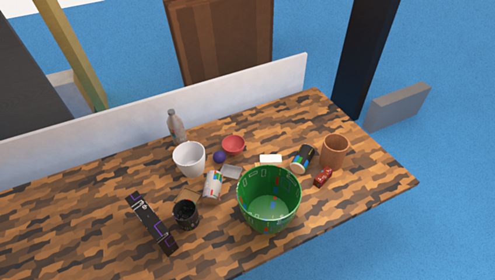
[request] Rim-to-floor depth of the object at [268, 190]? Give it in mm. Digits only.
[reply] 157
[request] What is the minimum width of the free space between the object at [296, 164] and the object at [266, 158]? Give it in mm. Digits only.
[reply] 41
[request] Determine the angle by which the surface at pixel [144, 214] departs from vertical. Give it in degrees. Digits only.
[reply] 90
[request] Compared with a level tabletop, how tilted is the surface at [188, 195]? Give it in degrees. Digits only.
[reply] 0
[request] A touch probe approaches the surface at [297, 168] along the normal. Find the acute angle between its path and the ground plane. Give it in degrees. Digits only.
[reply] 1
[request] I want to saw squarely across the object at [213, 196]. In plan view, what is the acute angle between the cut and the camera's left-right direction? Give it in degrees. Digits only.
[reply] 6
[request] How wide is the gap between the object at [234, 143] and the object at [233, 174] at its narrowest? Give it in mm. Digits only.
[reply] 47
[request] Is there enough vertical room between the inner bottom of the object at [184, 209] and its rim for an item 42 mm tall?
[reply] Yes.
